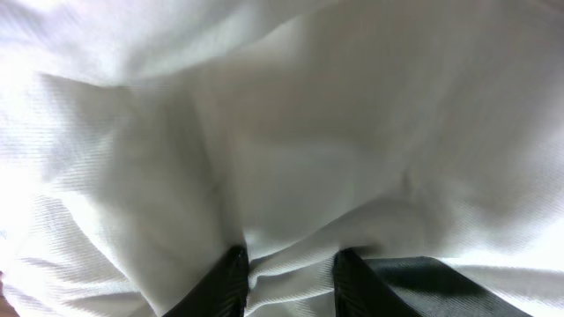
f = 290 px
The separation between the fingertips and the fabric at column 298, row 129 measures 45mm.
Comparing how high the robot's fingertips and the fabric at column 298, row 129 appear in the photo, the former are lower.
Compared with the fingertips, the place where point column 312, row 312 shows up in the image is lower.
